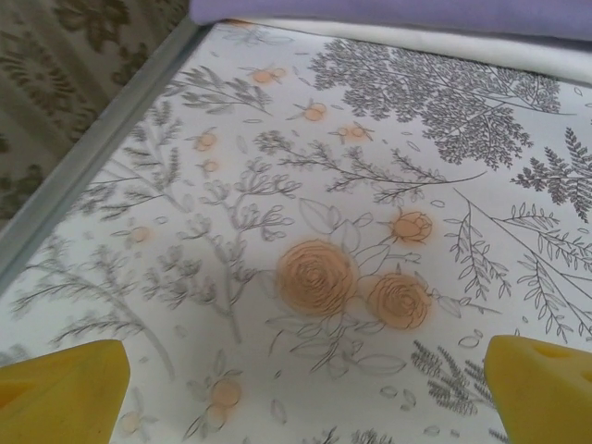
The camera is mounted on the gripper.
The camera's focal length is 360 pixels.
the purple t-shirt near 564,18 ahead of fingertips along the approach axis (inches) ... 5
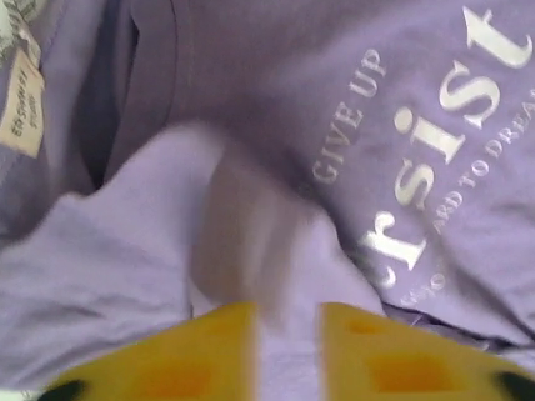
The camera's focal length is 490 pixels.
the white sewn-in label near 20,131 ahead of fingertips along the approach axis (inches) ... 4
